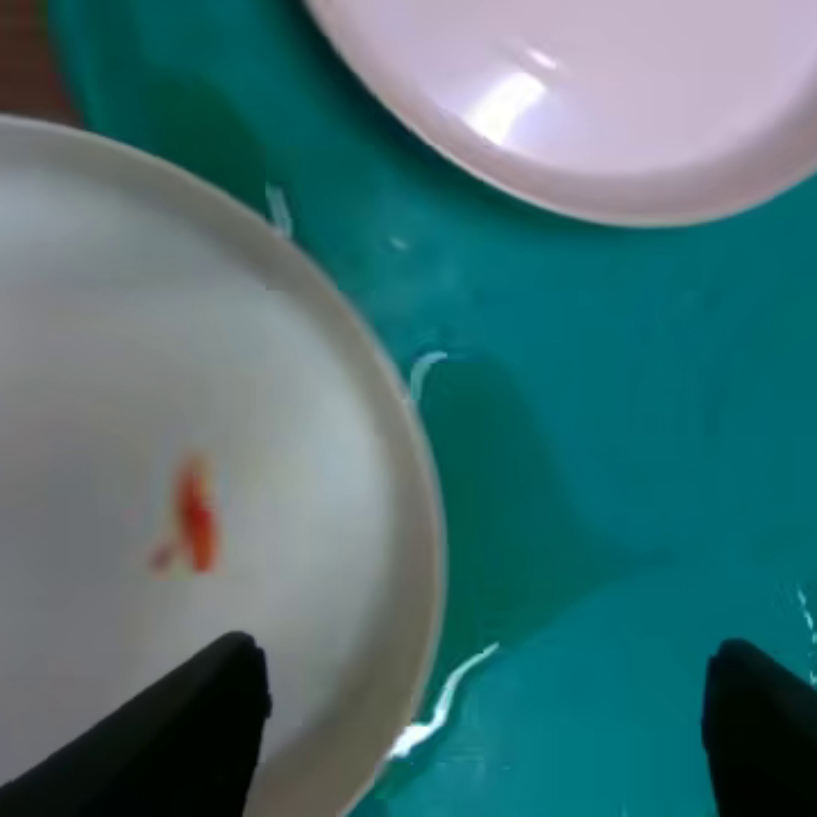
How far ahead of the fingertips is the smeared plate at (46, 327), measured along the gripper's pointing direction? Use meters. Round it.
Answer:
0.08
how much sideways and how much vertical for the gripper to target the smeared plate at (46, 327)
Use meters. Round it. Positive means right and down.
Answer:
-0.10, -0.02
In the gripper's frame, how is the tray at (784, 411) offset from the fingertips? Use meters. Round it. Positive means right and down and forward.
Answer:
0.09, 0.03, 0.14
